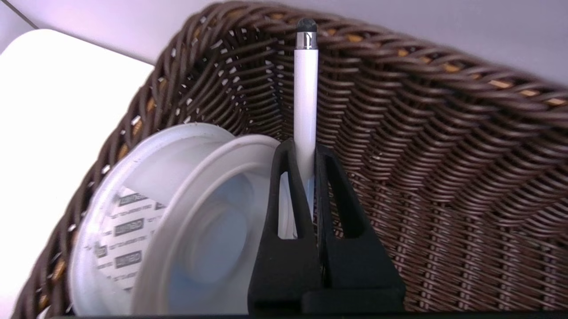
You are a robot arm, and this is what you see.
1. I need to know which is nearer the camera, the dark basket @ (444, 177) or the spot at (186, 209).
the spot at (186, 209)
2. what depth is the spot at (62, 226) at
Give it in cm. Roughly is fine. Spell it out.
ten centimetres
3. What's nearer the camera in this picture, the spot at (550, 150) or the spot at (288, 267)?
the spot at (288, 267)
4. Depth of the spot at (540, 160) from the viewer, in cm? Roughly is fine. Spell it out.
thirteen centimetres
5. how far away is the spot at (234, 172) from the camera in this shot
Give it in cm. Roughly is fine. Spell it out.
eleven centimetres
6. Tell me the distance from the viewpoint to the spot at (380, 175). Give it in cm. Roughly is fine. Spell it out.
nineteen centimetres
